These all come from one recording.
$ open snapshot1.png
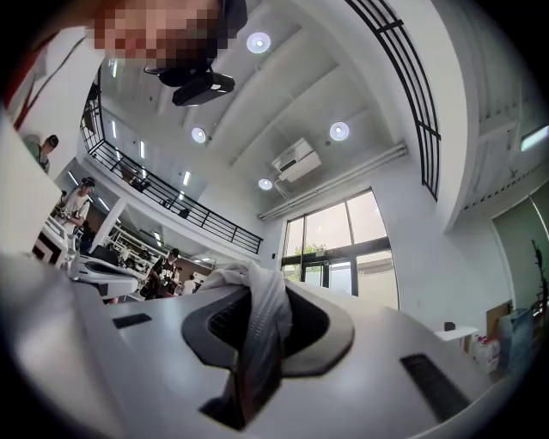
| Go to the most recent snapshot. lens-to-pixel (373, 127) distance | 310 cm |
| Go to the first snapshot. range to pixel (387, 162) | 296 cm |
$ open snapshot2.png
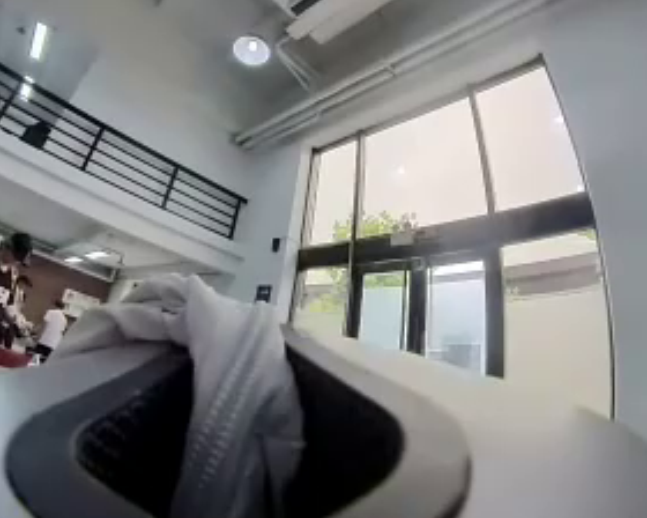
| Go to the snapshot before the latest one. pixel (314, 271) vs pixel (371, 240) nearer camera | pixel (371, 240) |
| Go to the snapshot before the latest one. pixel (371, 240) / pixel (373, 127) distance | 367 cm |
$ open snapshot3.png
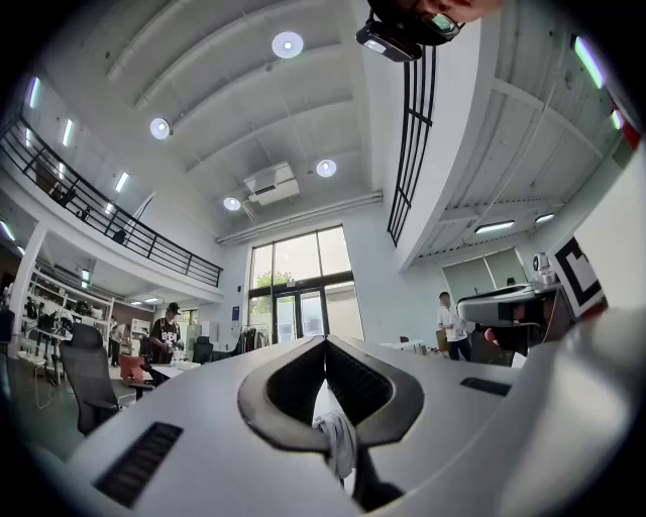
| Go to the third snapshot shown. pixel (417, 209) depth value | 228 cm |
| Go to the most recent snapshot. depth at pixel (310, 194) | 556 cm |
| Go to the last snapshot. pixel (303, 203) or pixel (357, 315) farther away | pixel (303, 203) |
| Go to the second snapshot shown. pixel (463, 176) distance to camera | 387 cm |
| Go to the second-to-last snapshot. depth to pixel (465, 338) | 353 cm |
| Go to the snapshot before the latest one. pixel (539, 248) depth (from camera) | 325 cm |
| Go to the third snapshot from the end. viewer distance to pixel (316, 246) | 415 cm |
